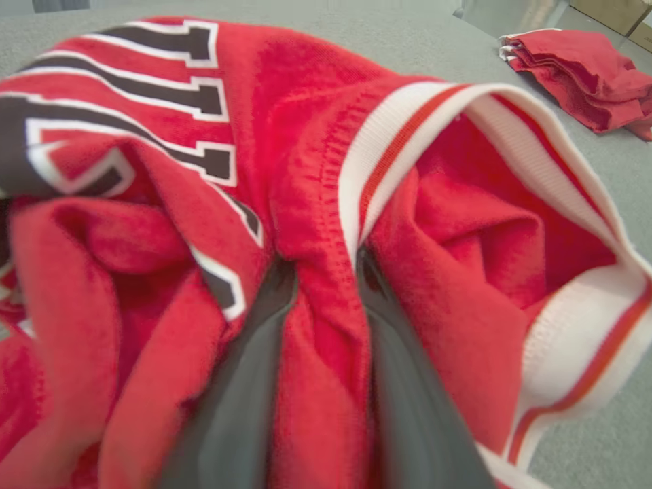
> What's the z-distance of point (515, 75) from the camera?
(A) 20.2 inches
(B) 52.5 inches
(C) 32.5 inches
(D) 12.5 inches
D
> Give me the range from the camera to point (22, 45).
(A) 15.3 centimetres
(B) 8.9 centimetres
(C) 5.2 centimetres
A
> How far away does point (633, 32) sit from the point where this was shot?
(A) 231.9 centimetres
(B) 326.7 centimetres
A
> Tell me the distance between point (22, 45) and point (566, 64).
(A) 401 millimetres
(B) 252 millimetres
A
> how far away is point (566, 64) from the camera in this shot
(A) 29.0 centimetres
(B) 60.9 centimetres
A
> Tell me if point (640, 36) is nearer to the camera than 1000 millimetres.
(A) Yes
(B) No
B
